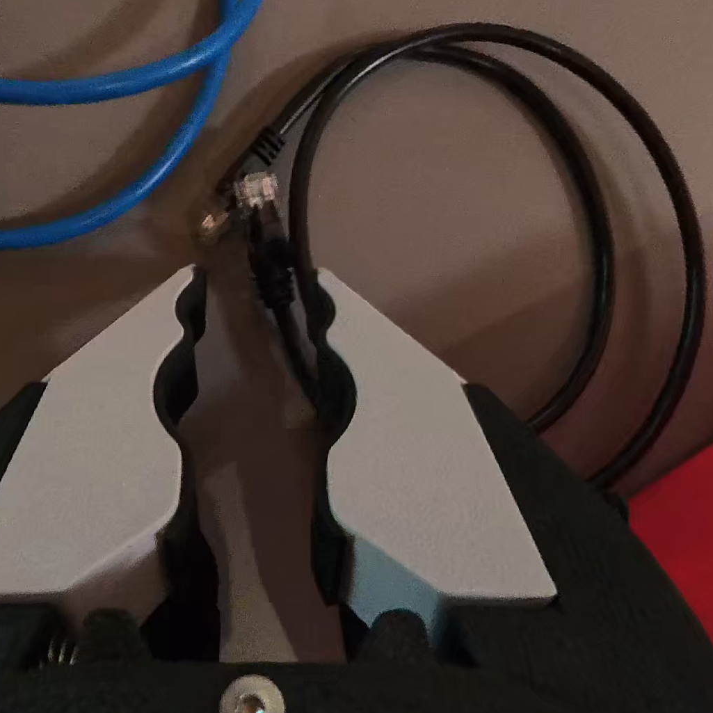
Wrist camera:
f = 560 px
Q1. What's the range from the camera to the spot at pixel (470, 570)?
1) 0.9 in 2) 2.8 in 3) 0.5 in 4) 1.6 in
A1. 2)

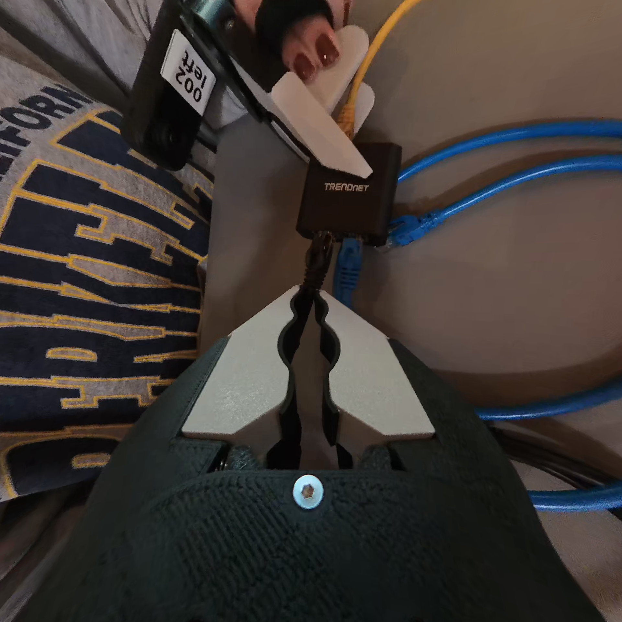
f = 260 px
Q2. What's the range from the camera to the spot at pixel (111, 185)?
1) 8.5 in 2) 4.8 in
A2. 1)

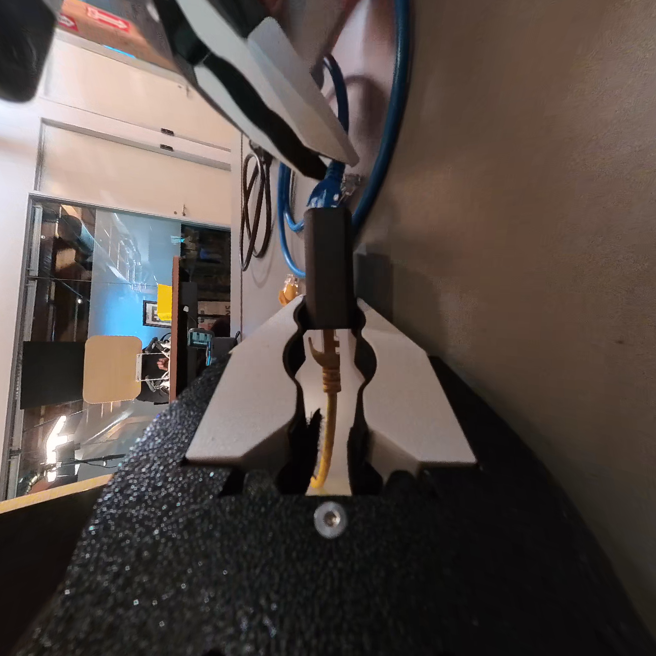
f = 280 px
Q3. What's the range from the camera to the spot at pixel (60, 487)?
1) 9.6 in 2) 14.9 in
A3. 2)

